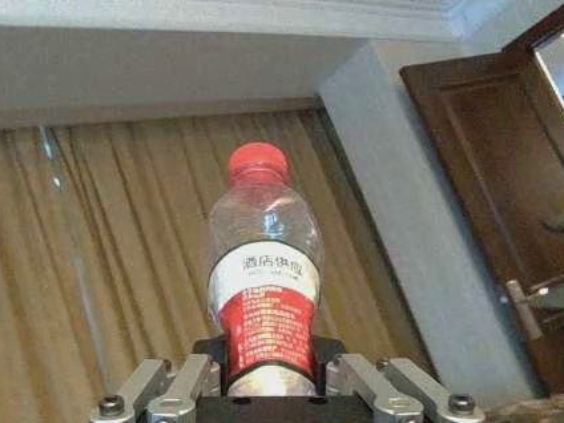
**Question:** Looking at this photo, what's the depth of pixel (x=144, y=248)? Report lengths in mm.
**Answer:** 2438 mm

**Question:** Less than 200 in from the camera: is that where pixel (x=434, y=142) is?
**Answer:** yes

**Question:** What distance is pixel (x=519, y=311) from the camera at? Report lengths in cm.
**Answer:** 212.3 cm

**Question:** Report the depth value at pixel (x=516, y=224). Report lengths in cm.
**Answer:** 229.1 cm

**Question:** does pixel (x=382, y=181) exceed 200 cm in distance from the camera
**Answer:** yes

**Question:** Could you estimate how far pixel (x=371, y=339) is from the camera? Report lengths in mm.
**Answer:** 2924 mm

